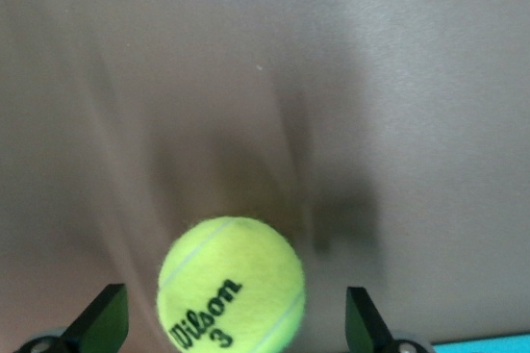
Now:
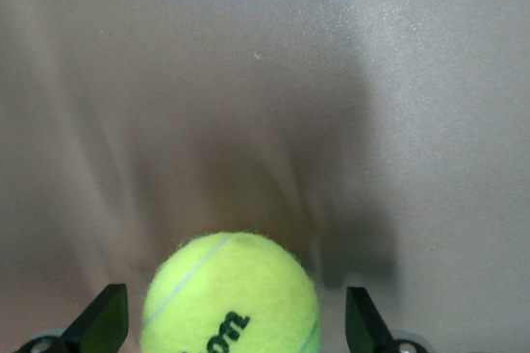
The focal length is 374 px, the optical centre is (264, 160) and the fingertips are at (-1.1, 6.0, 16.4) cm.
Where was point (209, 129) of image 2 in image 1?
[216, 124]
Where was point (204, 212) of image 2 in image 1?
[211, 196]
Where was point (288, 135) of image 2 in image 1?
[284, 126]
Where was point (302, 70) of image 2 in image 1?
[297, 64]
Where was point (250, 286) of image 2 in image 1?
[244, 260]
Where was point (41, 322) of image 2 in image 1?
[70, 294]
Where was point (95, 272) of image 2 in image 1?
[118, 248]
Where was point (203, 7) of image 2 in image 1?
[209, 2]
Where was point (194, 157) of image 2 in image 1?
[203, 149]
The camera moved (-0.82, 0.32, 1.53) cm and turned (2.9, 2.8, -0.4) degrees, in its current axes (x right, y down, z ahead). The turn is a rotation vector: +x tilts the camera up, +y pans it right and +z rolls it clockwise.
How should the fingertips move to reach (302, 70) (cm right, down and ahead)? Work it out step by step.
Same point in image 1: (297, 64)
Lens distortion: small
Corrected for the turn = (297, 64) rotated by (-2.9, -2.8, 0.4) degrees = (279, 84)
Shift in x = 279 - 302 = -23 px
Pixels from centre = 279 - 264 = 15 px
Depth = (focal length · move right - pixels from centre · move ahead) / shift = (374 · (-0.82) - 15 · 1.53) / (-23) = (-306.68 - 22.95) / (-23) = -329.63 / (-23) = 14.3 cm
Right of the camera = (x - centre x) · depth / focal length = (302 - 264) · 14.3 / 374 = 1.5 cm
Down from the camera = (y - centre y) · depth / focal length = (70 - 160) · 14.3 / 374 = -3.4 cm
From the fingertips = (right, down, depth) - fingertips = (1.5, -3.4, 14.3) - (-1.1, 6.0, 16.4) = (2.6, -9.4, -2.1) cm
Between the fingers? no
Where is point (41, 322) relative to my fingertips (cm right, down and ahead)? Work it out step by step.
Same point in image 1: (70, 294)
Lens distortion: small
Corrected for the turn = (70, 294) rotated by (-2.9, -2.8, 0.4) degrees = (41, 318)
Shift in y = 318 - 322 = -4 px, too small to triangulate
Estimated depth ≈ 19.3 cm
Right of the camera ≈ -11.7 cm
Down from the camera ≈ 8.5 cm
From the fingertips = (right, down, depth) - fingertips = (-11.7, 8.5, 19.3) - (-1.1, 6.0, 16.4) = (-10.6, 2.5, 2.9) cm
Between the fingers? no
